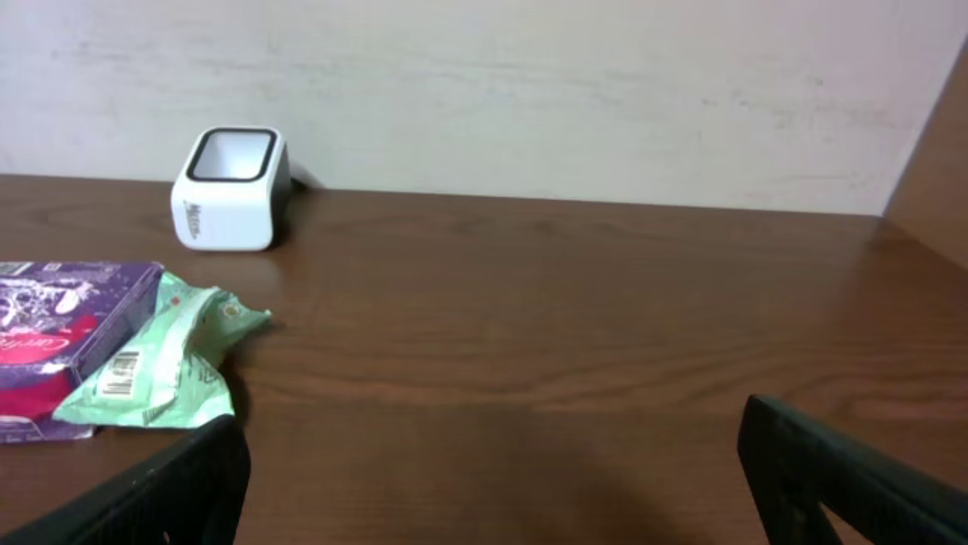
If you covered the left half of this photo with your hand, would most of the packet at x=156, y=388 still be visible? no
To put the box at x=76, y=305 dead centre, is aiming the camera a bit more to the left the correct fix? yes
